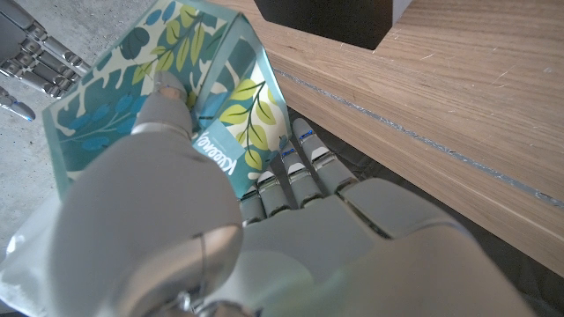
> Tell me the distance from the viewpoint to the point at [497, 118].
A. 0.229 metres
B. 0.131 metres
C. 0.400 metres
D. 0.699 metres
A. 0.229 metres
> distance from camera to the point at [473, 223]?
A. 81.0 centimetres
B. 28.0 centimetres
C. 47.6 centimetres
C. 47.6 centimetres
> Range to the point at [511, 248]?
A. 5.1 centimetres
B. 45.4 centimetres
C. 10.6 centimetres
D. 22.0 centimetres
B. 45.4 centimetres
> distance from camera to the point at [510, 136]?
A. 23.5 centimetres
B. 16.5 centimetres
A. 23.5 centimetres
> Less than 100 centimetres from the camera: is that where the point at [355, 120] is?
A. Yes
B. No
A. Yes
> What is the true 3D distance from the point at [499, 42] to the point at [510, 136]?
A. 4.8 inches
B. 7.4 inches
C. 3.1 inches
A. 4.8 inches
